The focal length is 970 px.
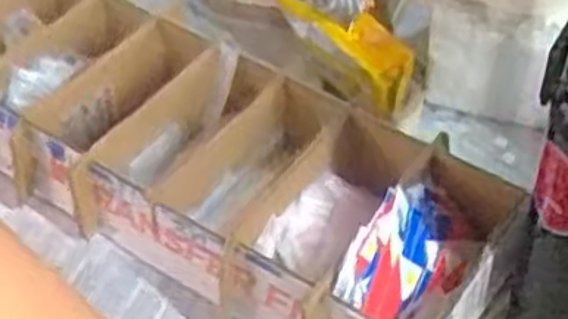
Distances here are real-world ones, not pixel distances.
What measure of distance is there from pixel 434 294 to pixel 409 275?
2.1 cm

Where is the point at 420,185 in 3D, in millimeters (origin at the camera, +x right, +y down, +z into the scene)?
(96, 19, 678)

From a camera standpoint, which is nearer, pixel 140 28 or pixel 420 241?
pixel 420 241

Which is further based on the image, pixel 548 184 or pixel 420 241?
pixel 420 241

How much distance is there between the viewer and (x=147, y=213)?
0.678 meters

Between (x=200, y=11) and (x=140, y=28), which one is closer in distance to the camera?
(x=140, y=28)

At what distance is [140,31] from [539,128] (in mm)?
343

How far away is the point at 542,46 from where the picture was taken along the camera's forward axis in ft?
2.439

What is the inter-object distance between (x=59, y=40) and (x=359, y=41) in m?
0.264

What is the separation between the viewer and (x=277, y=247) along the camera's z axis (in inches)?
26.78

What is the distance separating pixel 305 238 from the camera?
683 mm

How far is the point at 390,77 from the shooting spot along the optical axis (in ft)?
2.625

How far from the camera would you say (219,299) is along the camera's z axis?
2.240ft

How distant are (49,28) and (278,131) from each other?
9.43 inches

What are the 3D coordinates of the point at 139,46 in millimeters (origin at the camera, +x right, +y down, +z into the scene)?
(-119, -94, 813)

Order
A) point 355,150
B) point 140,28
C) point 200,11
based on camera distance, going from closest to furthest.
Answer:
point 355,150 < point 140,28 < point 200,11

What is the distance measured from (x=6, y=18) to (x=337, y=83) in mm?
295

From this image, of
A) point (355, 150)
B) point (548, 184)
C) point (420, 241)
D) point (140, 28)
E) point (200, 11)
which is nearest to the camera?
point (548, 184)

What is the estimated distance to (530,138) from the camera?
81.3 cm

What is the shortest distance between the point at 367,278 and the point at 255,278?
0.243ft

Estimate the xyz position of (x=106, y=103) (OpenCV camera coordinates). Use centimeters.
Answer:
(-13.6, -4.3, 76.1)

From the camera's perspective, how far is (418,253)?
0.647 m

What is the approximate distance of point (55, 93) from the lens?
0.778 meters
